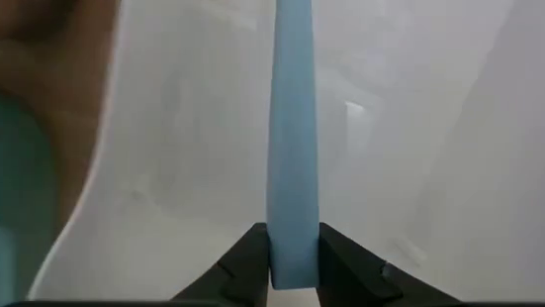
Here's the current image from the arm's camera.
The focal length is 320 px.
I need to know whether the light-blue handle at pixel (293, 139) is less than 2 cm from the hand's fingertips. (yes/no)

No

